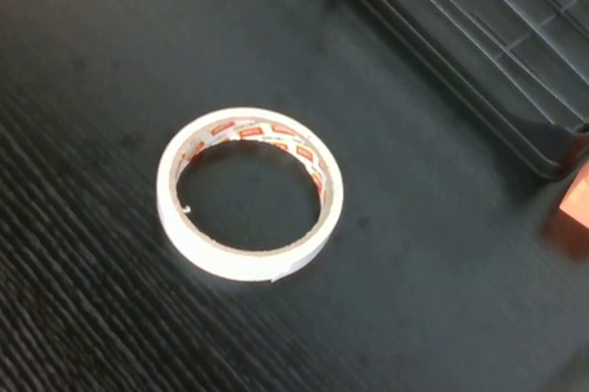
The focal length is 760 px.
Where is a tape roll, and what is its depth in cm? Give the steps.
Position in the image: (236, 122)
Edge pixels: (157, 194), (342, 194)
Span in the image = 342 - 157 = 185 px
Real span ≈ 9.3 cm
Distance = focal length × real span / span in the image = 760 × 9.3 / 185 = 38.2 cm
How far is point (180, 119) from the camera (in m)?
0.42
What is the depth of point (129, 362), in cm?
35.1
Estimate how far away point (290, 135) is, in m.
0.42
